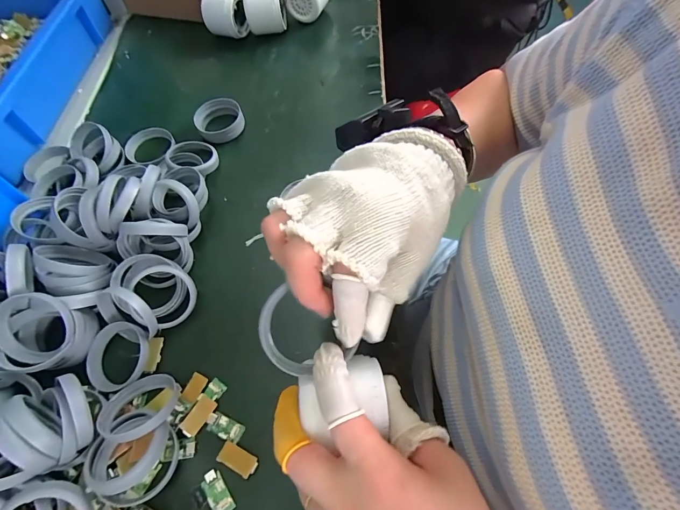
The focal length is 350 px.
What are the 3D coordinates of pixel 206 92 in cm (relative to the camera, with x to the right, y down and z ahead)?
(-18.9, -22.9, 49.2)

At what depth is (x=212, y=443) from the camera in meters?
0.287

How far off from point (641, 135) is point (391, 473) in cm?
20.4

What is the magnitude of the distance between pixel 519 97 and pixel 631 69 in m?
0.105

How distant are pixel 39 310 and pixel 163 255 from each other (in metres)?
0.113

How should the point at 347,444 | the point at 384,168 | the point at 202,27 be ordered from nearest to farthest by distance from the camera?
1. the point at 347,444
2. the point at 384,168
3. the point at 202,27

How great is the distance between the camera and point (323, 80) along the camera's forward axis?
0.477 m

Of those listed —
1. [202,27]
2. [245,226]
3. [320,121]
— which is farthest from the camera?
[202,27]

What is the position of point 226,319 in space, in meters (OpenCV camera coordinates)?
(-0.109, 0.062, 0.336)

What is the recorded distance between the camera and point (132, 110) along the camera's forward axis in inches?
18.80

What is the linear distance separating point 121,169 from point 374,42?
38.7 cm

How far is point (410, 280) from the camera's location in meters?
0.212

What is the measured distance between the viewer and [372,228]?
0.180 meters

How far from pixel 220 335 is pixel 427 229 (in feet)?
0.736

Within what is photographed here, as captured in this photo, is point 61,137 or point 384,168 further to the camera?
point 61,137

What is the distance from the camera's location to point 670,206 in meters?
0.158

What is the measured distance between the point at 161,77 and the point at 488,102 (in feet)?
1.543

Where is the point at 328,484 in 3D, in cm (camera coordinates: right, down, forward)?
(-0.5, 11.4, 17.3)

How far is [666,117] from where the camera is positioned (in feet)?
0.537

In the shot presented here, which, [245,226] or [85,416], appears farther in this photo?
[245,226]

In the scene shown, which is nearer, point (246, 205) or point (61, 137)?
point (246, 205)

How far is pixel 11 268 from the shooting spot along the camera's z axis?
303mm

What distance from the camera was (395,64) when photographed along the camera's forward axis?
800 mm
